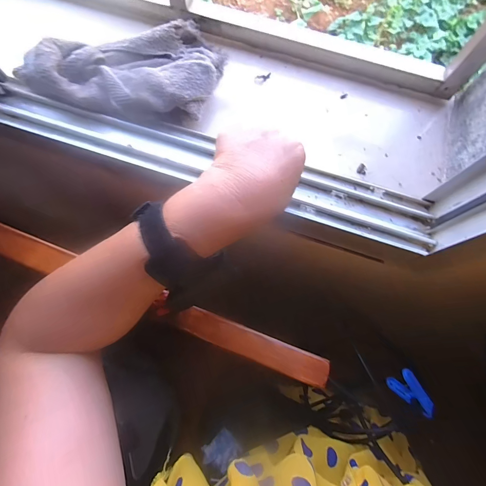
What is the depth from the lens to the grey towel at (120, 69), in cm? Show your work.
Opposite edges: (24, 58), (222, 76)
Real size parallel to the image plane ≈ 25.0 cm
Apparent size = sqrt((222 - 24)^2 + (76 - 58)^2) = 199 px
Focal length ≈ 300 px
Distance = focal length * real size / apparent size = 300 * 25.0 / 199 = 37.7 cm
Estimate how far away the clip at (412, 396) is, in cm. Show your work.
Opposite edges: (389, 377), (431, 418)
Real size parallel to the image plane ≈ 7.5 cm
Apparent size = sqrt((431 - 389)^2 + (418 - 377)^2) = 59 px
Distance = focal length * real size / apparent size = 300 * 7.5 / 59 = 38.1 cm
